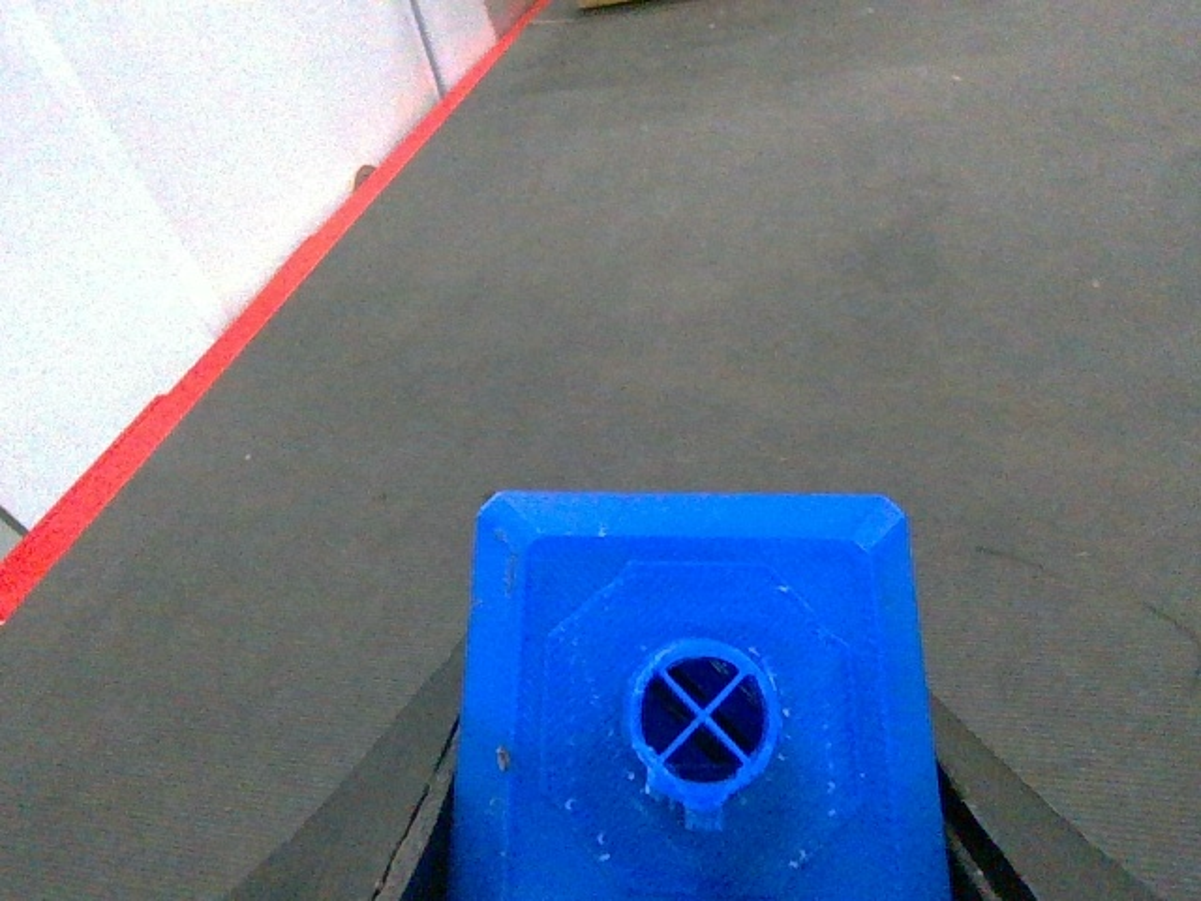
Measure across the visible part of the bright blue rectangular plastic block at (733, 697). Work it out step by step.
Actual span ≈ 4.3 cm
Opposite edges: (464, 697), (926, 697)
Span in the image = 926 - 464 = 462 px
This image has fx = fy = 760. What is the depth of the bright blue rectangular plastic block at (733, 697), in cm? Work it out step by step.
Depth = focal length × actual span / span in the image = 760 × 4.3 / 462 = 7.1 cm
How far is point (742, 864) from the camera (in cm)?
6.5
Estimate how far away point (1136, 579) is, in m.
0.334
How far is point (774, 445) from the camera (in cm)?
44.1
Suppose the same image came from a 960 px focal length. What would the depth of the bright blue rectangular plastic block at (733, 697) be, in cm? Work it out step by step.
Depth = focal length × actual span / span in the image = 960 × 4.3 / 462 = 8.9 cm
